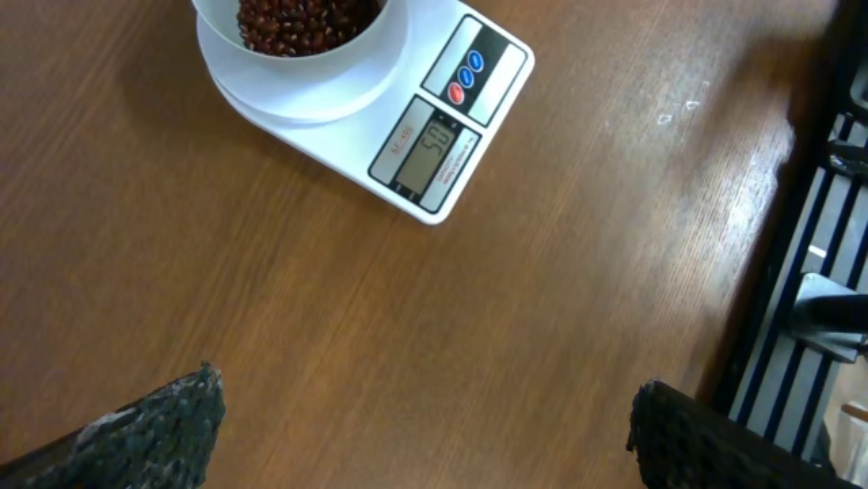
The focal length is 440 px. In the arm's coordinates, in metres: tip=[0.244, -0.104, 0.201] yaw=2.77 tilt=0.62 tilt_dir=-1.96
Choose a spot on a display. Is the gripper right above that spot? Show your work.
Display: at (426, 156)
Going straight down, the gripper lands at: (428, 343)
Gap right in the image: about -0.003 m
Gap up in the image: about 0.128 m
Image right, in the arm's axes = (cos(yaw), sin(yaw)) = (cos(2.77), sin(2.77)) = (-0.932, 0.363)
Image up, in the arm's axes = (-sin(yaw), cos(yaw)) = (-0.363, -0.932)
Move = gap right * image right + gap up * image up = -0.003 * (-0.932, 0.363) + 0.128 * (-0.363, -0.932) = (-0.044, -0.120) m
Target = tip + move = (0.244, -0.104) + (-0.044, -0.120) = (0.200, -0.224) m
Length of the move = sqrt((-0.044)^2 + (-0.120)^2) = 0.128 m
Lined up (within 0.02 m)? 0.128 >= 0.02, so no
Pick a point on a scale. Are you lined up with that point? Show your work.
Scale: at (389, 106)
Going straight down, the gripper lands at: (428, 343)
Gap right in the image: about -0.029 m
Gap up in the image: about 0.162 m
Image right, in the arm's axes = (cos(yaw), sin(yaw)) = (cos(2.77), sin(2.77)) = (-0.932, 0.363)
Image up, in the arm's axes = (-sin(yaw), cos(yaw)) = (-0.363, -0.932)
Move = gap right * image right + gap up * image up = -0.029 * (-0.932, 0.363) + 0.162 * (-0.363, -0.932) = (-0.032, -0.162) m
Target = tip + move = (0.244, -0.104) + (-0.032, -0.162) = (0.212, -0.266) m
Length of the move = sqrt((-0.032)^2 + (-0.162)^2) = 0.165 m
Lined up (within 0.02 m)? 0.165 >= 0.02, so no
